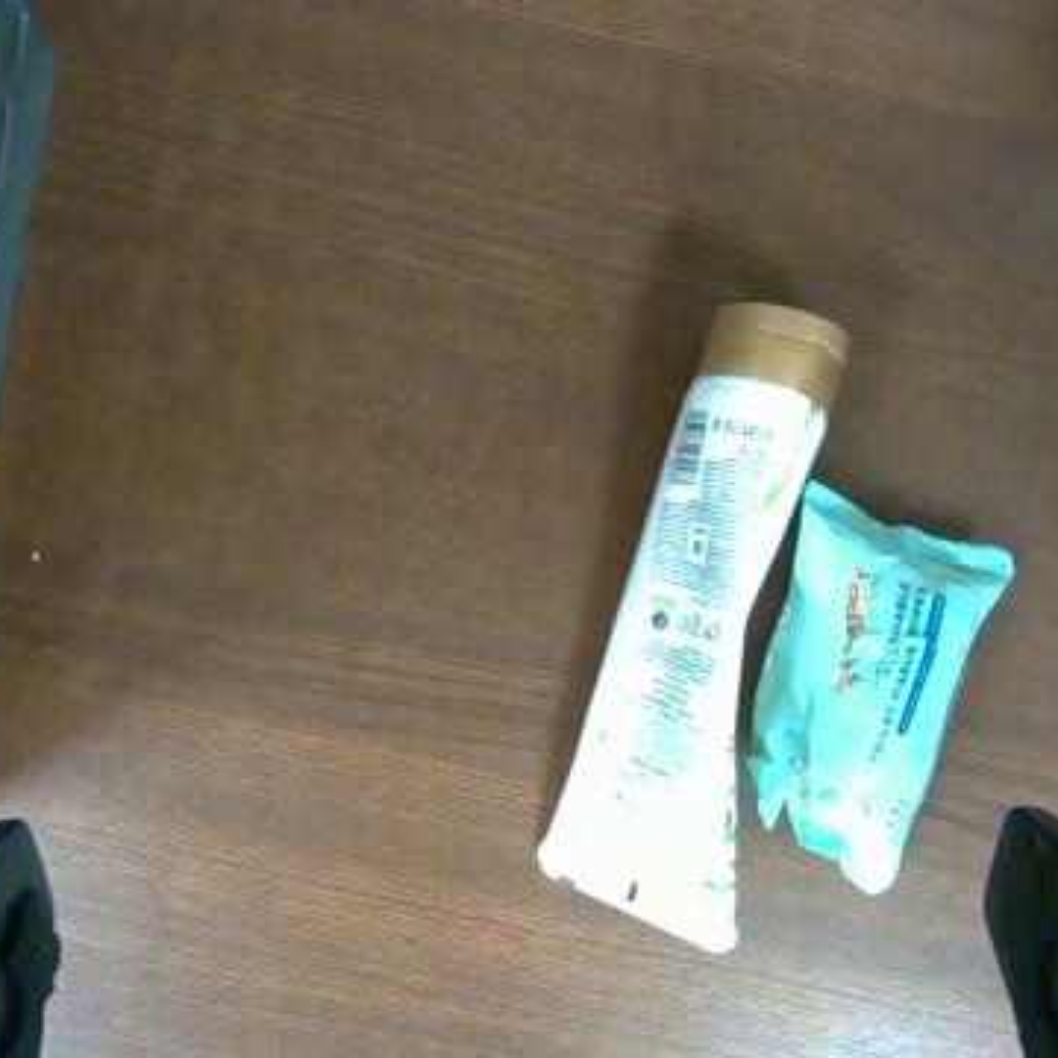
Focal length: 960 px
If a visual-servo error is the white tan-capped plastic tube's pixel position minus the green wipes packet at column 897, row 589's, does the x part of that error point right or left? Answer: Left
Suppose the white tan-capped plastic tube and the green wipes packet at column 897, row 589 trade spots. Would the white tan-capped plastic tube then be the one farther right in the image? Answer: Yes
